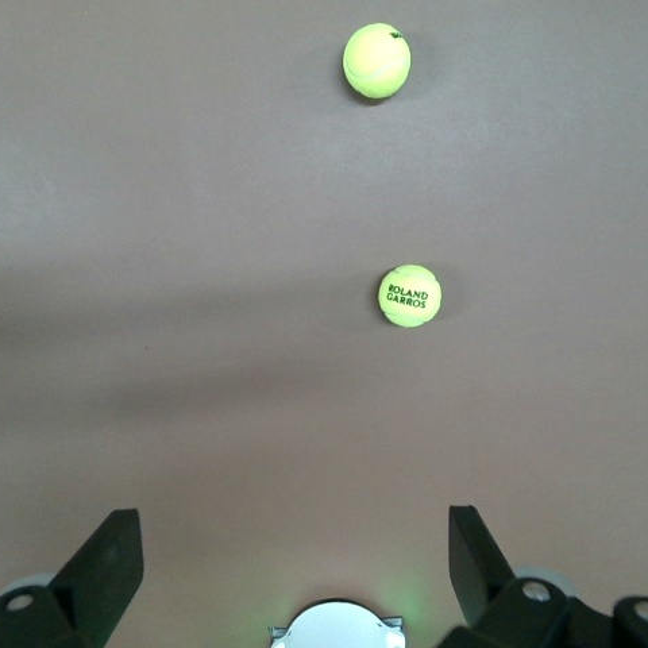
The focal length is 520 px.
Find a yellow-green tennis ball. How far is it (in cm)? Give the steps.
Location: (375, 61)
Edge pixels: (343, 60), (409, 60)
Span in pixels = 409 − 343 = 66 px
Actual span ≈ 6.5 cm
Depth = focal length × actual span ÷ span in pixels = 520 × 6.5 ÷ 66 = 51.2 cm
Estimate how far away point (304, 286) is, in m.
0.612
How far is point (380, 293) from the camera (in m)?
0.579
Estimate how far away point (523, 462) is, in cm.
66.2
